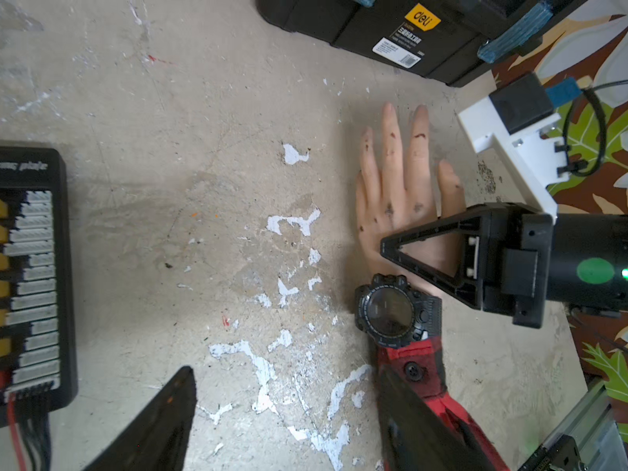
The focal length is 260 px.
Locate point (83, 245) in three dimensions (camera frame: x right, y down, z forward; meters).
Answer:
(-0.150, 0.006, 0.158)

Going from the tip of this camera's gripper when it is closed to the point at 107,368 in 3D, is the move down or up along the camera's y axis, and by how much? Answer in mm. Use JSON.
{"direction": "down", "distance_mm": 29}

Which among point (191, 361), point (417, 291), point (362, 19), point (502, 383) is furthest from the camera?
point (502, 383)

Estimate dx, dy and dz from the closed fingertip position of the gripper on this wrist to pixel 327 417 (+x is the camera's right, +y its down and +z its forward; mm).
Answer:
(19, 97, 136)

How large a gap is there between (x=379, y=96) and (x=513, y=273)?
0.922 feet

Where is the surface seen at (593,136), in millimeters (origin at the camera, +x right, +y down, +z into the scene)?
(528, -178, 553)

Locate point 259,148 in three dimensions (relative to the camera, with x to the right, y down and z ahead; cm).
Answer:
(-5.3, -7.8, 24.7)

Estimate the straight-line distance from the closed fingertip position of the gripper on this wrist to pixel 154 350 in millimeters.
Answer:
126

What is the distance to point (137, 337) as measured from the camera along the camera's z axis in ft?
0.544

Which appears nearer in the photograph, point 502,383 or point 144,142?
point 144,142

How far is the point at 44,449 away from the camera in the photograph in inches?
4.60

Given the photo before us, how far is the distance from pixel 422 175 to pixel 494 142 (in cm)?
5.5

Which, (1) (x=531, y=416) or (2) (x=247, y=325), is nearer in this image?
(2) (x=247, y=325)

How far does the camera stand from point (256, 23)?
27.5cm

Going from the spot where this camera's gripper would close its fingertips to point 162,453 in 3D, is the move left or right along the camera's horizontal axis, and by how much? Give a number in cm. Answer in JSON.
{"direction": "left", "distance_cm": 3.2}

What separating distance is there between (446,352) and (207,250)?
297mm

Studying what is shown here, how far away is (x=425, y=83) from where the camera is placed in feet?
1.453

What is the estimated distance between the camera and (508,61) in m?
0.662

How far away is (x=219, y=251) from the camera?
20.7cm

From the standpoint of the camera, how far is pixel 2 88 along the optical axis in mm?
150

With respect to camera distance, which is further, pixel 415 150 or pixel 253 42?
pixel 253 42

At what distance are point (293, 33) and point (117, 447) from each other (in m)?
0.361

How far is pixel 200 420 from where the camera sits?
0.178 m

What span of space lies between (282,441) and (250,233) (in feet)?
0.511

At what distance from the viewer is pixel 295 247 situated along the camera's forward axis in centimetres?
24.7

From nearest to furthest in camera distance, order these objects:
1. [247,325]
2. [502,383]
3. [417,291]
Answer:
[247,325] < [417,291] < [502,383]

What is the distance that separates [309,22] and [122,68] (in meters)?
0.201
